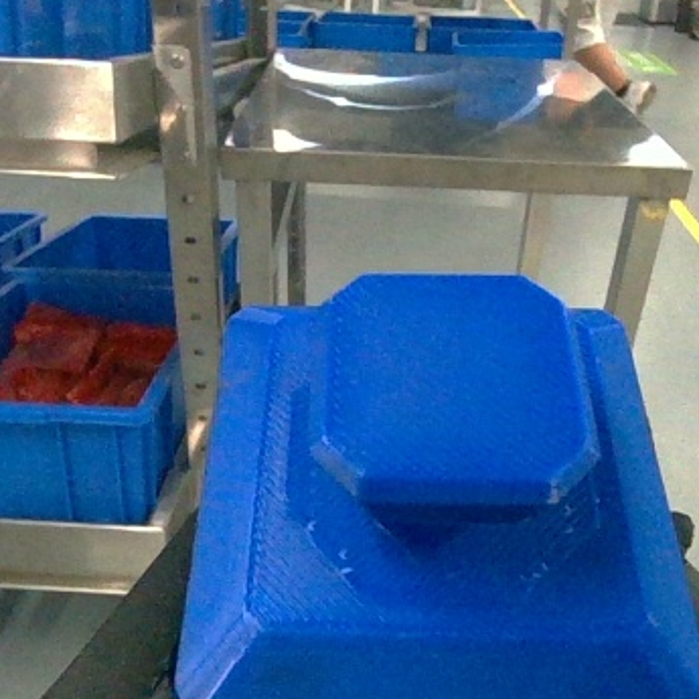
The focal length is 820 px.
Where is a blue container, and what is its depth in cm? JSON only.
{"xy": [442, 625], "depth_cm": 6.3}
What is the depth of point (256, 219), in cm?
99.3
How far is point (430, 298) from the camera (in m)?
0.074
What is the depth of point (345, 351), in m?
0.068
